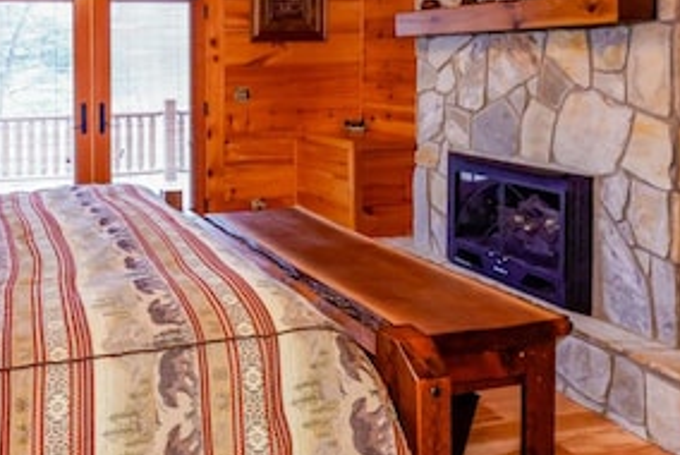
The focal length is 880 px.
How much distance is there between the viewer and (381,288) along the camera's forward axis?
266cm

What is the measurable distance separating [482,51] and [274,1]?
7.62ft

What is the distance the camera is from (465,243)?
14.4 feet

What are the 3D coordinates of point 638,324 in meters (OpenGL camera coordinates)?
(1.11, -0.35, -3.45)

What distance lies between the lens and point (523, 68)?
13.0 ft

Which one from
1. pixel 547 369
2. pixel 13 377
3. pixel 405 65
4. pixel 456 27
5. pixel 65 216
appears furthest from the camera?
pixel 405 65

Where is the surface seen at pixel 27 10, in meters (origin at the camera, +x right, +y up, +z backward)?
(-2.08, 1.44, -5.61)

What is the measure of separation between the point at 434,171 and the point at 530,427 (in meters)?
2.36

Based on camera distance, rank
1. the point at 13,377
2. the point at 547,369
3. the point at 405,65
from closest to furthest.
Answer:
the point at 13,377, the point at 547,369, the point at 405,65

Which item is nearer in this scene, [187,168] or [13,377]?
[13,377]

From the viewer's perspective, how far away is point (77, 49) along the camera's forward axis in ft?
18.7

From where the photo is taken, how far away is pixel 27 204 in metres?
3.38

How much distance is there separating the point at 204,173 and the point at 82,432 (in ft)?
14.7

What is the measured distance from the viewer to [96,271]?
7.73 ft

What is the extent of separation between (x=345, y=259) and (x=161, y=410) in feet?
4.03

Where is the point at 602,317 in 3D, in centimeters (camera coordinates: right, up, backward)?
(104, -35, -364)

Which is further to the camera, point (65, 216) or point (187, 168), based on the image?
point (187, 168)

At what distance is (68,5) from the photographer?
18.6ft

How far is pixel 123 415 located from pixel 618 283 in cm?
229

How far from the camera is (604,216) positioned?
358 cm

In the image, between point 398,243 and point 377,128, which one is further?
point 377,128

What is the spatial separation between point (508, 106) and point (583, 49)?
1.76ft

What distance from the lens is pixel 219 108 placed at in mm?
6120
